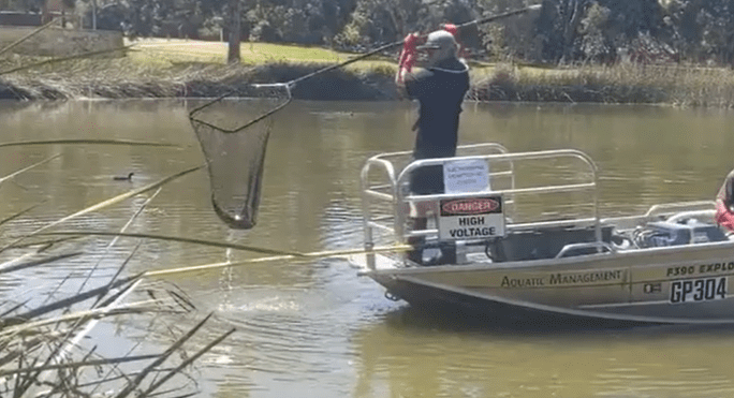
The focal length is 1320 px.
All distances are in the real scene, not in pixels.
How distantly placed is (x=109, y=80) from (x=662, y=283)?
34999mm

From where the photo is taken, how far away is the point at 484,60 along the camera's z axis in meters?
53.2

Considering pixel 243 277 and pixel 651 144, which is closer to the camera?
pixel 243 277

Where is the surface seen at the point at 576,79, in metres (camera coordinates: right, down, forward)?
(7.48, -4.25, 47.14)

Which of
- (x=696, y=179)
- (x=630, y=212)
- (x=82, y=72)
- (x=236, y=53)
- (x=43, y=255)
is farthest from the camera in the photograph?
(x=236, y=53)

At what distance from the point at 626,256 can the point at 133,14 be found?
52833mm

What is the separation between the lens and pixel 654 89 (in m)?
46.3

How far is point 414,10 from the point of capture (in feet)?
193

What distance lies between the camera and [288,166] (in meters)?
22.8

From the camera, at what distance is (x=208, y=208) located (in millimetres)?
16300

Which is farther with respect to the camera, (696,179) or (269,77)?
(269,77)

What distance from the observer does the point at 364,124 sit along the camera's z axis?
115ft

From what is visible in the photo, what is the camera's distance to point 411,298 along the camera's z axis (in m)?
10.2

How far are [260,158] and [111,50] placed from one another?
3819 millimetres

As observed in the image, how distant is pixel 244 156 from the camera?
7.18m

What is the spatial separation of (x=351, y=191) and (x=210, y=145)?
12.2m

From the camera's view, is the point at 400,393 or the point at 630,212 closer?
the point at 400,393

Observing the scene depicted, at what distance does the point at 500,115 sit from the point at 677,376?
31703 mm

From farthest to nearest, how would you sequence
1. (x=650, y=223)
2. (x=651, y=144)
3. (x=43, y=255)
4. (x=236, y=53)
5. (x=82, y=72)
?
(x=236, y=53)
(x=82, y=72)
(x=651, y=144)
(x=650, y=223)
(x=43, y=255)

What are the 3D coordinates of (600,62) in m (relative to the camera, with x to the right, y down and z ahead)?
(10.22, -5.97, 57.91)

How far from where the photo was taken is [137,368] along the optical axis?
27.1ft

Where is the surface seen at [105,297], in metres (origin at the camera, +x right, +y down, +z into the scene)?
(-0.73, 0.28, 3.71)

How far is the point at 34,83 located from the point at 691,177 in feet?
76.9
